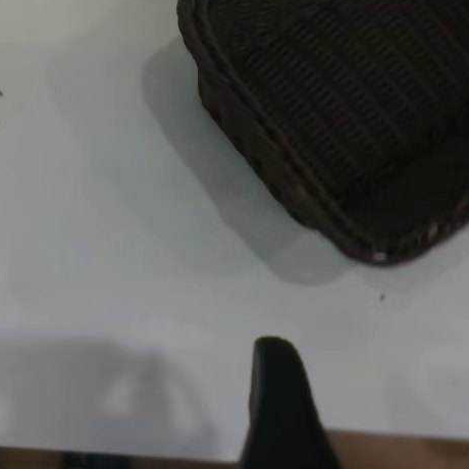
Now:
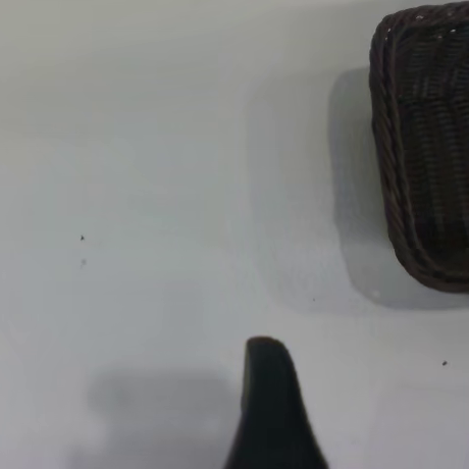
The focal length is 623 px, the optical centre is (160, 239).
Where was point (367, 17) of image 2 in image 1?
out of view
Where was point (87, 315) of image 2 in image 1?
[3, 167]
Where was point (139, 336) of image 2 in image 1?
[60, 203]
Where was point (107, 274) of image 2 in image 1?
[35, 127]
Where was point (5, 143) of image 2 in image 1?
out of view
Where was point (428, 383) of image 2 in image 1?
[364, 309]
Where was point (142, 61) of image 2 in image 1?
out of view
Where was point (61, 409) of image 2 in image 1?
out of view
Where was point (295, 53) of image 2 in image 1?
out of view
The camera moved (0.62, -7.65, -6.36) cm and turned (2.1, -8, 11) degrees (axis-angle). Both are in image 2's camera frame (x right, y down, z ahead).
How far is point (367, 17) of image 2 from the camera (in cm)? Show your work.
In image 1: out of view, so can't triangulate
Depth by eye: about 52.5 cm
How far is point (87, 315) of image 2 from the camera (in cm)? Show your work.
In image 1: (3, 167)
Lens distortion: small
Without the rotation = (3, 167) rotated by (-2.1, 8, -11) degrees = (84, 214)
Disparity in y = 214 - 315 = -101 px
Pixels from centre = 214 - 239 = -25 px
Depth = (focal length * move down - pixels from centre * move ahead) / disparity = (623 * (-7.65) - (-25) * (-6.36)) / (-101) = (-4765.95 - 159) / (-101) = -4924.95 / (-101) = 48.8 cm
